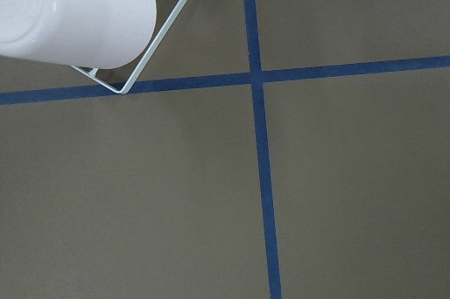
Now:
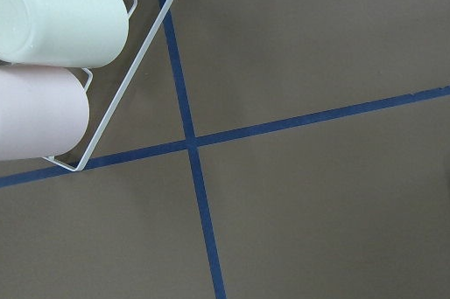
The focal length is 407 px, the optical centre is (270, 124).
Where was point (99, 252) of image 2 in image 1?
[138, 190]
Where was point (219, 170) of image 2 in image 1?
[285, 113]
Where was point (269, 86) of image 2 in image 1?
[355, 20]
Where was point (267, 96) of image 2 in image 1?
[351, 32]
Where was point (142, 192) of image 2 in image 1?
[194, 128]
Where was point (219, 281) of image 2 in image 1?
[272, 238]
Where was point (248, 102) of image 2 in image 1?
[328, 37]
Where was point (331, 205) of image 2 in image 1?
[408, 168]
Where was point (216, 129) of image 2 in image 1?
[287, 65]
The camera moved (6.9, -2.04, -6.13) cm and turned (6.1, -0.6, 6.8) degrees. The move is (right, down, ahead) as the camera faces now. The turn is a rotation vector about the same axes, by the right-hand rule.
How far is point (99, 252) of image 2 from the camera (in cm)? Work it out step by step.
In image 1: (138, 190)
Lens distortion: small
Without the rotation = (138, 190) rotated by (-6.1, 0.6, -6.8) degrees = (151, 250)
Disparity in x = 151 - 99 = 52 px
Pixels from centre = 151 - 270 = -119 px
Depth = (focal length * move right - pixels from centre * move ahead) / disparity = (407 * 6.9 - (-119) * (-6.13)) / 52 = (2808.3 - 729.47) / 52 = 2078.83 / 52 = 40.0 cm
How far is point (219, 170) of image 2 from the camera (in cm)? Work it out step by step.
In image 1: (285, 113)
Lens distortion: small
Without the rotation = (285, 113) rotated by (-6.1, 0.6, -6.8) degrees = (290, 154)
Disparity in x = 290 - 219 = 71 px
Pixels from centre = 290 - 270 = 20 px
Depth = (focal length * move right - pixels from centre * move ahead) / disparity = (407 * 6.9 - 20 * (-6.13)) / 71 = (2808.3 - (-122.6)) / 71 = 2930.9 / 71 = 41.3 cm
